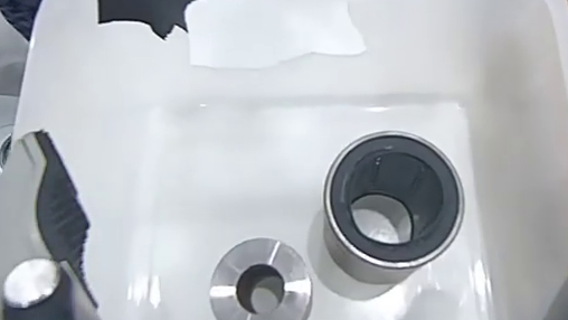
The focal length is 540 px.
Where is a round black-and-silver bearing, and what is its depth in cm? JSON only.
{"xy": [400, 216], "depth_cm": 26.4}
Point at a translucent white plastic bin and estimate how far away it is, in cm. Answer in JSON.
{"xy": [182, 158], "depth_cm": 27.5}
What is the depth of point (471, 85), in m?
0.277
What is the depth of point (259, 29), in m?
0.228
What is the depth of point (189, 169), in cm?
27.3
